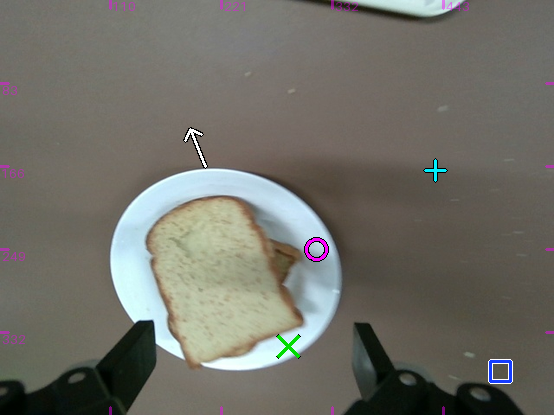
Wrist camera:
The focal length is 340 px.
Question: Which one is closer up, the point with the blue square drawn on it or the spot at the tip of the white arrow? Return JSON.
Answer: {"answer": "spot at the tip of the white arrow"}

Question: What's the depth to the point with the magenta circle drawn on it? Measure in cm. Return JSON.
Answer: {"answer_cm": 31.7}

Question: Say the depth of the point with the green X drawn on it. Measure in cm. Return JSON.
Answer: {"answer_cm": 35.2}

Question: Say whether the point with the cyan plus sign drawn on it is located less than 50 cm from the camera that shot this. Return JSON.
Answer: {"answer": true}

